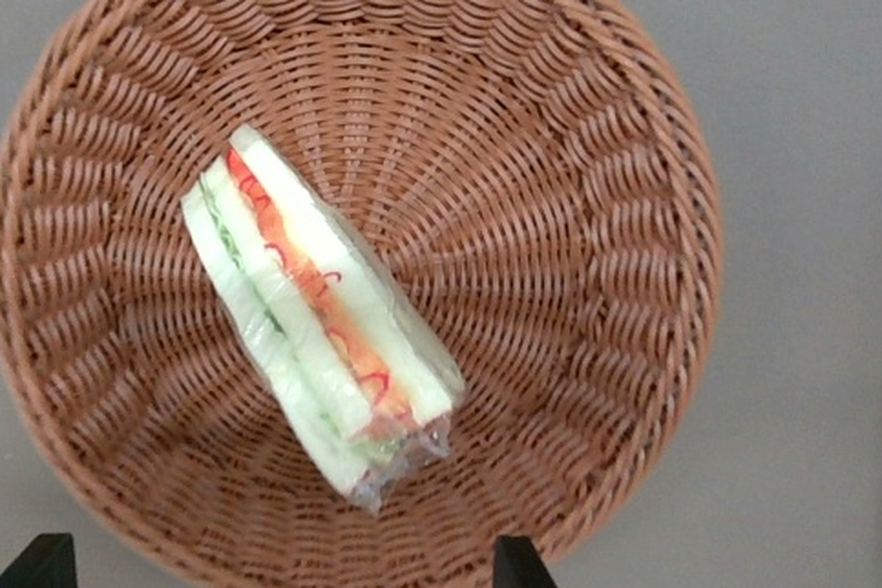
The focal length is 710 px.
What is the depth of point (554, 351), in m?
0.329
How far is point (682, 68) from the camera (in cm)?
31.5
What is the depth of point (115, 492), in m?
0.309
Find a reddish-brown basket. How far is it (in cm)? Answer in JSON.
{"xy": [557, 218], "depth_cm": 31.6}
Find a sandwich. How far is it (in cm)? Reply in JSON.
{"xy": [316, 316], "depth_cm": 24.2}
